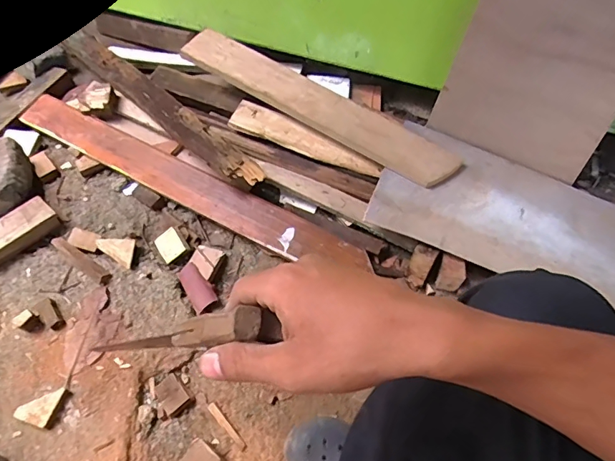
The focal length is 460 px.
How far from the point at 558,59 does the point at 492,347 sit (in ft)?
2.634

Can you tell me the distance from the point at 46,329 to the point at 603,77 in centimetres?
110.9

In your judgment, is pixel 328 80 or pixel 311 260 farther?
pixel 328 80

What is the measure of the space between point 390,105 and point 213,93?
1.322 feet

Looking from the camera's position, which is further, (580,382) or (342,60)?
(342,60)

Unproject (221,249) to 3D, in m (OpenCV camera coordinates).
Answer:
(-0.170, 0.038, 0.900)

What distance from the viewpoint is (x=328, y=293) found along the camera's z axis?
0.244 meters

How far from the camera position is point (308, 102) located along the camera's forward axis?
0.925 meters

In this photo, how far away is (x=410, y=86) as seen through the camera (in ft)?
3.308

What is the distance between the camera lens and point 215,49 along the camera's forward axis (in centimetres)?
97.4

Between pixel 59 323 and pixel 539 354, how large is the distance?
794 mm

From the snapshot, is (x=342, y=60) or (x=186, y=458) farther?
(x=342, y=60)

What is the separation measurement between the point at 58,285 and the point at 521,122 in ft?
3.174

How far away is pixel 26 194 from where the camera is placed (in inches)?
35.19

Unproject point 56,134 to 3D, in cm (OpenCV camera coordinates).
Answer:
(-53.7, -20.5, 97.4)

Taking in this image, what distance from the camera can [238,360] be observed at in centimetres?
25.4

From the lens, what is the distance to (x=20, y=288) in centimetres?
83.9

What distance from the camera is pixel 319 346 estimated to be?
0.232 m

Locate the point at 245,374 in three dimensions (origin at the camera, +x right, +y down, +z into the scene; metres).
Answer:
(-0.034, 0.079, 0.249)

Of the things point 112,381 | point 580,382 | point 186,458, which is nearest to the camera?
point 580,382

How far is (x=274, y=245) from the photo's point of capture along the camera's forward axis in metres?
0.853

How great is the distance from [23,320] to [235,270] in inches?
14.45

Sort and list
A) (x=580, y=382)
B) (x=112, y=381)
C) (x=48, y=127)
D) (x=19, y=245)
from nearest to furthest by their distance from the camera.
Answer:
(x=580, y=382), (x=112, y=381), (x=19, y=245), (x=48, y=127)
